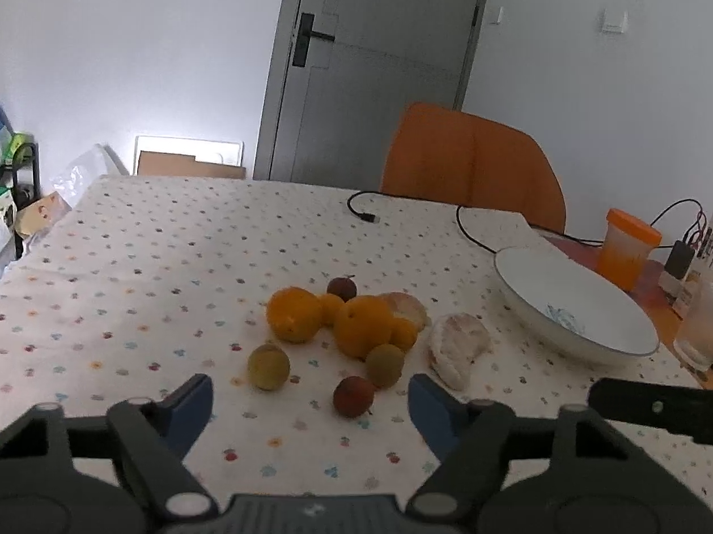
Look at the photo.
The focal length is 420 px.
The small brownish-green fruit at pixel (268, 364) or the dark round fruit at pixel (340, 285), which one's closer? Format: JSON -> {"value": "small brownish-green fruit"}
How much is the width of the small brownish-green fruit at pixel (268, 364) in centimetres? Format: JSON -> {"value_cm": 2.5}
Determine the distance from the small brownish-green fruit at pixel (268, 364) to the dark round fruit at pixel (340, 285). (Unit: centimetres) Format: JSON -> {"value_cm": 12.3}
